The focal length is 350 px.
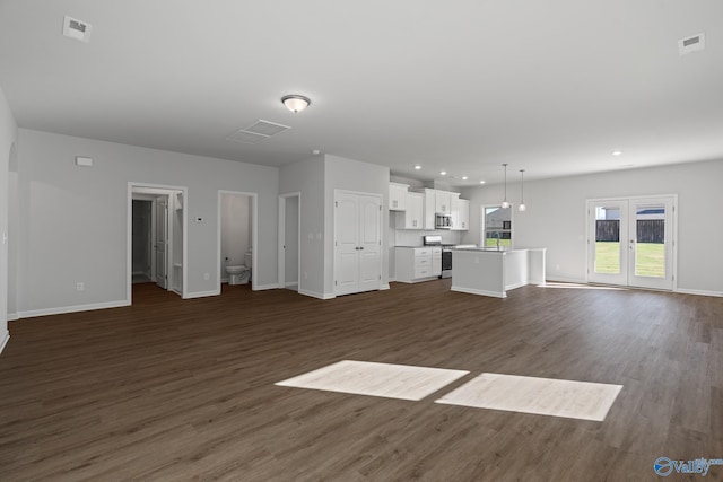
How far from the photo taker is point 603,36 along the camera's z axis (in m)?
2.59

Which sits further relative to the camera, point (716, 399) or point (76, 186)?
point (76, 186)

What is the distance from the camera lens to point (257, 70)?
3.17 metres

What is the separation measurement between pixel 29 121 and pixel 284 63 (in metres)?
4.06

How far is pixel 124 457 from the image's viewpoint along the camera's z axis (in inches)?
75.2

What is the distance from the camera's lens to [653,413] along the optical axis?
239 cm

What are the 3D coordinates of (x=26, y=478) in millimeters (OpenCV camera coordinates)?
(-1682, 1191, 1746)

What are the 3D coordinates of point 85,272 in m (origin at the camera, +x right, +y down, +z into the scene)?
(-4.35, 0.50, 5.48)

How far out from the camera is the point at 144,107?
13.5 feet

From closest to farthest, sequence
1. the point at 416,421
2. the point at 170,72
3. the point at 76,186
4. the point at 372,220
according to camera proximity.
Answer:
the point at 416,421
the point at 170,72
the point at 76,186
the point at 372,220

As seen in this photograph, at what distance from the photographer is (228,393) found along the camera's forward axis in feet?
8.80

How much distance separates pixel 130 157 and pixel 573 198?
9650 mm

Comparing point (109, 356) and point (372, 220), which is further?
point (372, 220)

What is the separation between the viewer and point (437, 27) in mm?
2494

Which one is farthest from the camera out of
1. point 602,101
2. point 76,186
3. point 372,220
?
point 372,220

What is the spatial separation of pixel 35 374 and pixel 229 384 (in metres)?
1.78

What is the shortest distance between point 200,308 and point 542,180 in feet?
28.5

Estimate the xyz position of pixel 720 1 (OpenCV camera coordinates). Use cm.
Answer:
(225, -150, 218)

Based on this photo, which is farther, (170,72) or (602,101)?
(602,101)

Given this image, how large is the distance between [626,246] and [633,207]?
900 millimetres

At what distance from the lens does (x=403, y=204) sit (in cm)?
869

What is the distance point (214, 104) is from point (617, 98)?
447 centimetres

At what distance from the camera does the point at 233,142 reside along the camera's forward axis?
5621 mm
